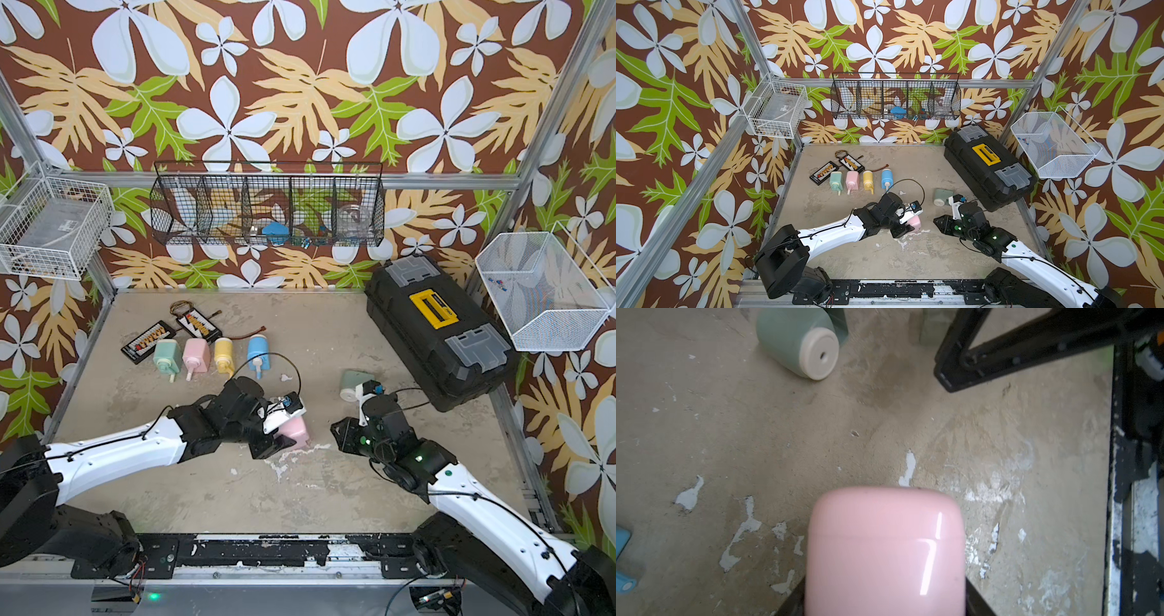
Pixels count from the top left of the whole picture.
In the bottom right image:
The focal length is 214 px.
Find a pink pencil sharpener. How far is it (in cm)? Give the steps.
Pixel: (884, 561)
Edges: (806, 569), (965, 569)
Apparent span = 965 - 806 = 159 px
Physical span ~ 5.0 cm
Distance = focal length * physical span / apparent span = 214 * 5.0 / 159 = 6.7 cm
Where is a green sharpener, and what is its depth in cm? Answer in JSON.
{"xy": [798, 333], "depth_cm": 19.6}
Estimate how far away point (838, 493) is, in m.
0.069
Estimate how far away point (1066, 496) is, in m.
0.204
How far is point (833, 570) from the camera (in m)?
0.064
